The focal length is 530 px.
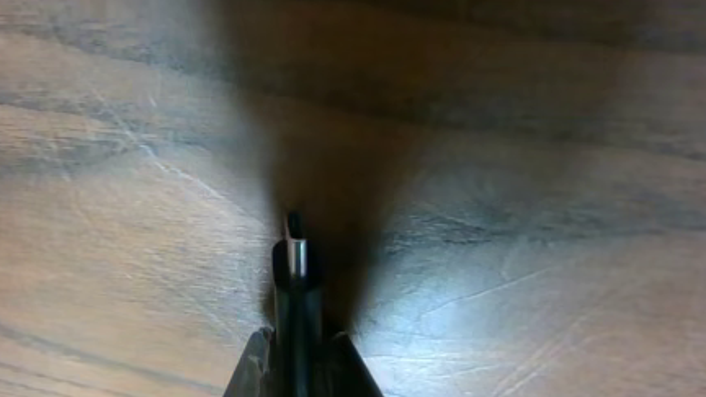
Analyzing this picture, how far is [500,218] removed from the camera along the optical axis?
72 millimetres

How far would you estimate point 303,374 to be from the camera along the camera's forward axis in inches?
3.35

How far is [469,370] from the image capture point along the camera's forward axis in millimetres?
98

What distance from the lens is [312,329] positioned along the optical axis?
0.086 m

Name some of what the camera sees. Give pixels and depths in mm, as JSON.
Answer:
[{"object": "charger plug", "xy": [296, 262], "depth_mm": 80}]

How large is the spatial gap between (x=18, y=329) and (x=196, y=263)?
0.057 metres

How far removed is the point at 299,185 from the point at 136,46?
27mm

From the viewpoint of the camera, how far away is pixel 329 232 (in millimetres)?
77

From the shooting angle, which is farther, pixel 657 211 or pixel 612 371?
pixel 612 371

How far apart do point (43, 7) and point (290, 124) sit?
0.032 metres

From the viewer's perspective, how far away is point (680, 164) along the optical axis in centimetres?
6.4

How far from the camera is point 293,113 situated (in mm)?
63

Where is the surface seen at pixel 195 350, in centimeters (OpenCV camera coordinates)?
(-3.2, 3.1, 10.5)

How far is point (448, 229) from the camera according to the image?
74 millimetres

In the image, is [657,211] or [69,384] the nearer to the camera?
[657,211]

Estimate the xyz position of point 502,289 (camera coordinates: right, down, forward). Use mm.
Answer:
(22, 13, 82)

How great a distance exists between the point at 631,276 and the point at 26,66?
84mm

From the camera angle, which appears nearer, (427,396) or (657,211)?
(657,211)
